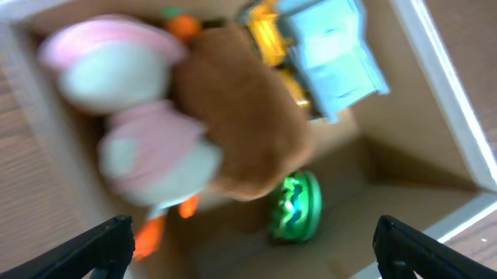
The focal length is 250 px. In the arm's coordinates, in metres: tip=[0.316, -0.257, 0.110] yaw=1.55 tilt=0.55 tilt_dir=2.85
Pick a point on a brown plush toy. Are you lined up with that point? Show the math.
Brown plush toy: at (230, 91)
Where the gripper would land: (233, 202)
Gap right in the picture ≈ -0.004 m
Gap up in the picture ≈ 0.062 m
Picture right, in the arm's axes = (cos(yaw), sin(yaw)) = (cos(1.55), sin(1.55)) = (0.021, 1.000)
Picture up, in the arm's axes = (-sin(yaw), cos(yaw)) = (-1.000, 0.021)
Move = gap right × picture right + gap up × picture up = -0.004 × (0.021, 1.000) + 0.062 × (-1.000, 0.021) = (-0.062, -0.003) m
Goal = tip + move = (0.316, -0.257) + (-0.062, -0.003) = (0.254, -0.260) m
Distance to move = √((-0.062)² + (-0.003)²) = 0.062 m
Lined up (within 0.02 m)? 0.062 ≥ 0.02, so no
